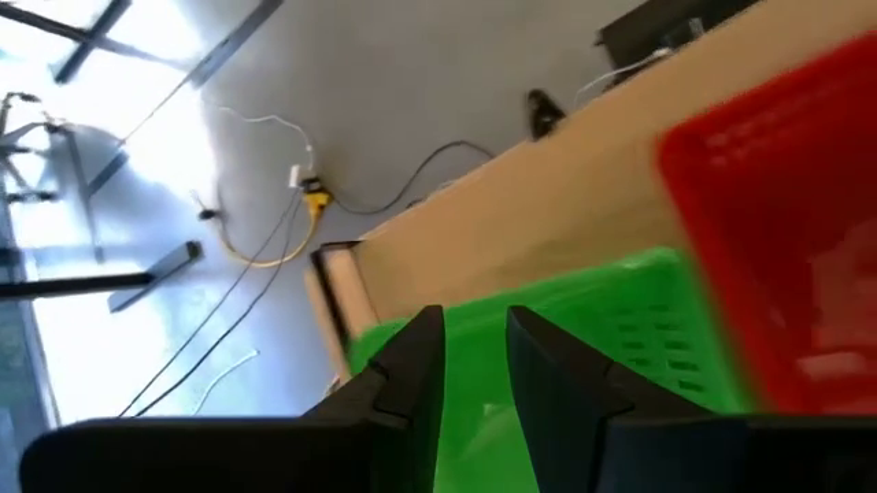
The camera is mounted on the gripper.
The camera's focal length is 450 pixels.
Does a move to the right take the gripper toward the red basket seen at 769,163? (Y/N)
Y

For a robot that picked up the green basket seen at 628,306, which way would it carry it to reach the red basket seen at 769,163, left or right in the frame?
right

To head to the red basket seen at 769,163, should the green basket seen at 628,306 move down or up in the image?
up

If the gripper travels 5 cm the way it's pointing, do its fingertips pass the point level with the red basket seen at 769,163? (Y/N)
N

